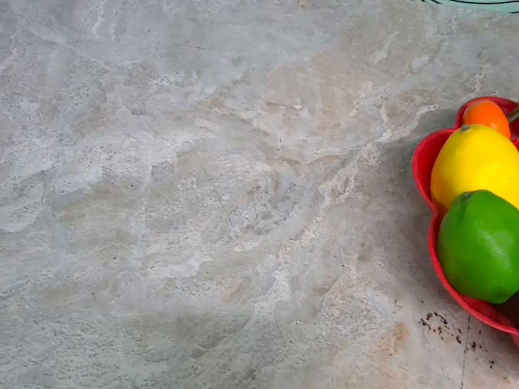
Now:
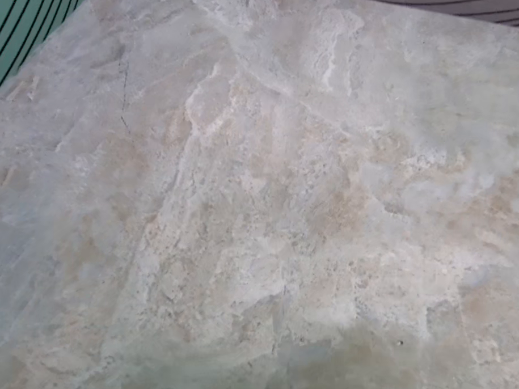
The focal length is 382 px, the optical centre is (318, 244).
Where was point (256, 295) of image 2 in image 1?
[31, 171]
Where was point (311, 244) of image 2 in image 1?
[73, 139]
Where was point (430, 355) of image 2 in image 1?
[150, 190]
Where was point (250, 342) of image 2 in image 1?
[26, 196]
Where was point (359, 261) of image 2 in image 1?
[108, 145]
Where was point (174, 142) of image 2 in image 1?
out of view
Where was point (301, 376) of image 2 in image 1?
[61, 209]
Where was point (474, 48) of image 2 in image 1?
out of view
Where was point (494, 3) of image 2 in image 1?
out of view
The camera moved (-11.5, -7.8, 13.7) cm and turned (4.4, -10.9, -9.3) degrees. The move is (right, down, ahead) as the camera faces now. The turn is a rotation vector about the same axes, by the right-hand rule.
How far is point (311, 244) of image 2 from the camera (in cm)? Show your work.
Same point in image 1: (73, 139)
Lens distortion: small, but non-square pixels can throw off triangulation
Estimated depth ≈ 20.0 cm
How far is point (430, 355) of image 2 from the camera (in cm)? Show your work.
Same point in image 1: (150, 190)
Lens distortion: small, but non-square pixels can throw off triangulation
Estimated depth ≈ 17.3 cm
